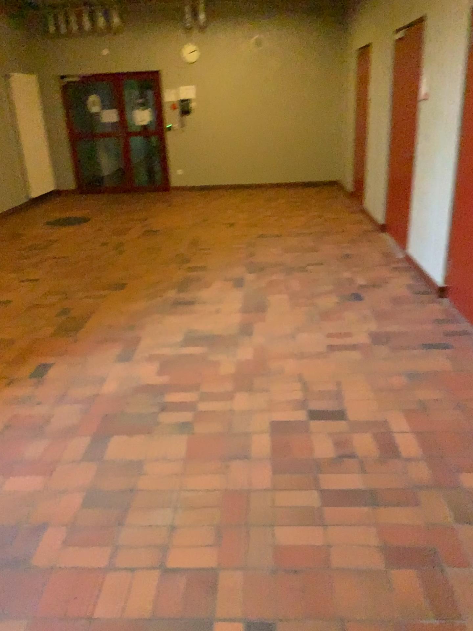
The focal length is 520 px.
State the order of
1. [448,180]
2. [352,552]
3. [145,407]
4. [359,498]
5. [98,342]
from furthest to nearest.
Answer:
[448,180] → [98,342] → [145,407] → [359,498] → [352,552]

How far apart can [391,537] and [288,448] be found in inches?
25.9

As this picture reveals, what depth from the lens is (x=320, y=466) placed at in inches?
93.5

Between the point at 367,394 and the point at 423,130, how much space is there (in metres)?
2.62

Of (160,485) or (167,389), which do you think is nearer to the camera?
(160,485)

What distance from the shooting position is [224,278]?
4.97 m

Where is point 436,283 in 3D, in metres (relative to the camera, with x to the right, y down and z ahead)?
(1.66, -0.21, 4.34)

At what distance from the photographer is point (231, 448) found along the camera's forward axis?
253cm

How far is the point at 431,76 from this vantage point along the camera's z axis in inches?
168

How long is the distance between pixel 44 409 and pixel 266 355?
139 cm

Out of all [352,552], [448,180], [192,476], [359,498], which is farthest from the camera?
[448,180]

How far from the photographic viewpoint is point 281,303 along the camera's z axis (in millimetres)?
4316

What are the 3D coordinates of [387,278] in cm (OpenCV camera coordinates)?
(139, -28, 481)

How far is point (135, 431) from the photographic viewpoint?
2688 millimetres

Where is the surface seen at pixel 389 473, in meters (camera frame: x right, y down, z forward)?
(0.68, 0.72, 2.31)

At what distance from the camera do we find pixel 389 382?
3.04 meters

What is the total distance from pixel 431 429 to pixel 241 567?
4.06 feet

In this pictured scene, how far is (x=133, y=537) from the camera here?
6.67 ft

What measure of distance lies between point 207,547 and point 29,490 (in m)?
0.87

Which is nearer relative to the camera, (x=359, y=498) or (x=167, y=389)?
(x=359, y=498)

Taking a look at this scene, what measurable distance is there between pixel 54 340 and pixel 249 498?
2.16 m

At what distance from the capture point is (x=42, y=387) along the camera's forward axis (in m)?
3.15

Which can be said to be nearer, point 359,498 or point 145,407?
point 359,498
